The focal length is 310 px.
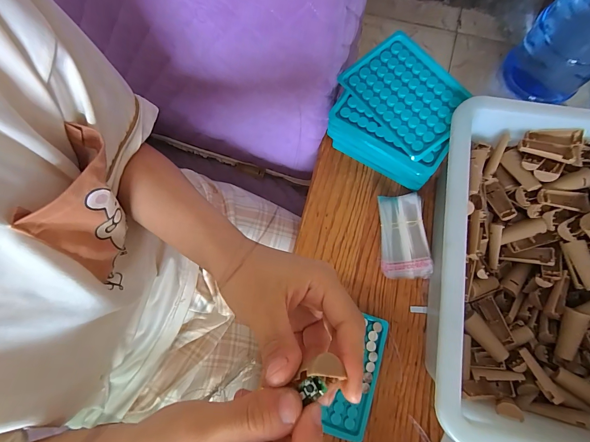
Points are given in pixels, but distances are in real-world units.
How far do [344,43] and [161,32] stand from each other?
0.198 metres

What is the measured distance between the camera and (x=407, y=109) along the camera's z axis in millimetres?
341

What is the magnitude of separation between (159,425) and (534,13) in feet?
4.824

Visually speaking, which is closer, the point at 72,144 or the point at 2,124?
the point at 2,124

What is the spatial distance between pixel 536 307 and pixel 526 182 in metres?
0.132

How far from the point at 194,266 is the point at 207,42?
25.9 cm

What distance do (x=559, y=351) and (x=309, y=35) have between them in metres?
0.390

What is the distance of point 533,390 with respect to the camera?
0.306 meters

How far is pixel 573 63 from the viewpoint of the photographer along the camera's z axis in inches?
32.43

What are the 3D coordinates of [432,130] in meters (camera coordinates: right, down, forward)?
(0.146, -0.096, 0.332)

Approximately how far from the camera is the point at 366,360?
1.182 ft

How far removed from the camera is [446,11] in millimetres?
1083

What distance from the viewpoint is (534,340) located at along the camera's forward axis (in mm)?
324

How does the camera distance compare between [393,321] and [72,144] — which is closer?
[72,144]

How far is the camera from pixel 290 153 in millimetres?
472

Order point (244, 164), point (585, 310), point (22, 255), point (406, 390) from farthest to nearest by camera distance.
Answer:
1. point (244, 164)
2. point (406, 390)
3. point (585, 310)
4. point (22, 255)

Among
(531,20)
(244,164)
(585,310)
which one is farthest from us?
(531,20)

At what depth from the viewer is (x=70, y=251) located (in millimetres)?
234

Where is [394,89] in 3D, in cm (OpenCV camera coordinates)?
(11.0, -14.5, 34.6)

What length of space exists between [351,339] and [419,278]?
0.886ft

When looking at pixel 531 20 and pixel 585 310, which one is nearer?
pixel 585 310

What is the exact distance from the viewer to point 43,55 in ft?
0.630

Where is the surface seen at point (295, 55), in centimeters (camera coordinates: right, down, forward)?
(0.0, -16.6, 31.5)
